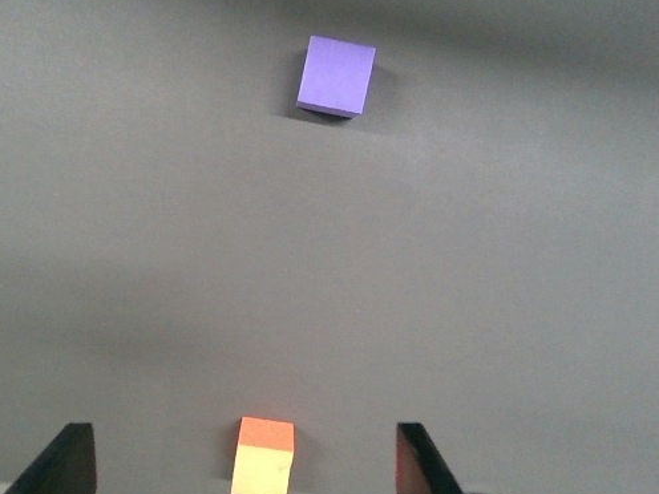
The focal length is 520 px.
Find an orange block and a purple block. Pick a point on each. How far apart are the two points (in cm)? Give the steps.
Orange block: at (266, 461), depth ≈ 55.2 cm
Purple block: at (336, 76), depth ≈ 48.3 cm
Difference across the image ≈ 39.6 cm
Depth difference = 55.2 - 48.3 = 6.9 cm
Straight-line distance = √(difference across the image² + depth difference²) = √(39.6² + 6.9²) = 40.2 cm
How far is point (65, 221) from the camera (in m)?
0.57
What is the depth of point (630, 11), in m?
0.52
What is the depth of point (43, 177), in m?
0.56
